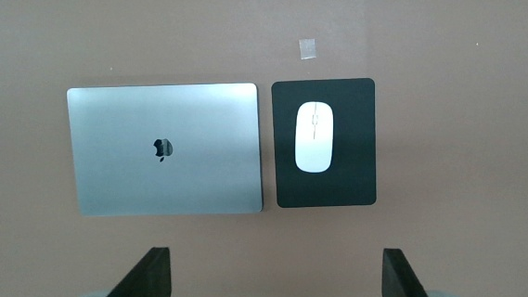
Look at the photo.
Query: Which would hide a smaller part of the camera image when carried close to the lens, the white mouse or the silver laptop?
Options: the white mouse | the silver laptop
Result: the white mouse
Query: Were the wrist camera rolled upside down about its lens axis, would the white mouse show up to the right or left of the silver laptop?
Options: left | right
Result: left
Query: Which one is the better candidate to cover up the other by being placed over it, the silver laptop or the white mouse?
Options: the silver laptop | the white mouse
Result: the silver laptop
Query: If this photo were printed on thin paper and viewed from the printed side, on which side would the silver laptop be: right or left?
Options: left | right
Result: left
